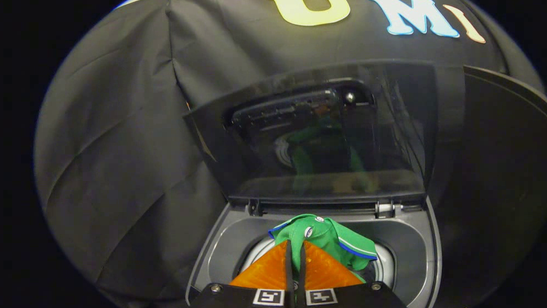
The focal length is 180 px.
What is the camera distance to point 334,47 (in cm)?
52.5

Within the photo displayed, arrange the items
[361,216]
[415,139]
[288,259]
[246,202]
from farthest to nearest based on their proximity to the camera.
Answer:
[246,202] > [361,216] > [415,139] > [288,259]

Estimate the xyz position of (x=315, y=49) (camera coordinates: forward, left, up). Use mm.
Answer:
(547, -134, 445)

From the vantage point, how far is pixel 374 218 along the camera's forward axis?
0.216m

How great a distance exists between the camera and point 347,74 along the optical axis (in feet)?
0.507

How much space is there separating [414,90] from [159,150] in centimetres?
71.6

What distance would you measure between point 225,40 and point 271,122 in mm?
619

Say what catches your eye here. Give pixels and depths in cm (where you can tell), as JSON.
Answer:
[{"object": "green garment", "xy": [336, 242]}, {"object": "top-loading washing machine", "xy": [415, 269]}, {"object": "lid", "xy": [322, 137], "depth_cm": 21.3}]

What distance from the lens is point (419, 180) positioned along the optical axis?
18.2 centimetres

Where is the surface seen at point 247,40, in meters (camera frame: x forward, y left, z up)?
(0.567, 0.122, 0.506)

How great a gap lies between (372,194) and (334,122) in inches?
5.29

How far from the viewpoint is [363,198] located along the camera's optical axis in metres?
0.231

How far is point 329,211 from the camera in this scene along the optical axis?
26.4 cm

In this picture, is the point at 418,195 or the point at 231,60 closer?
the point at 418,195

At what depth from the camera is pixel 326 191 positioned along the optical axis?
0.844ft

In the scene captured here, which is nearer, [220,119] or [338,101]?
[338,101]

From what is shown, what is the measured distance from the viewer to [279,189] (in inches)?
11.44

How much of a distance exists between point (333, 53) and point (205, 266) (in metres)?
0.775
